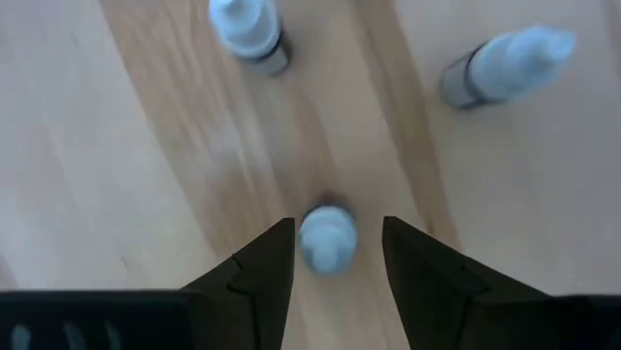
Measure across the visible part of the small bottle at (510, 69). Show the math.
Real size ≈ 1.7 cm
Opposite edges: (496, 37), (521, 93)
Apparent size = √((521 − 496)² + (93 − 37)²) = 61 px
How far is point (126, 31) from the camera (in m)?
0.128
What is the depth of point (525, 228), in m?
0.121
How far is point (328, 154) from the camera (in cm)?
12.4
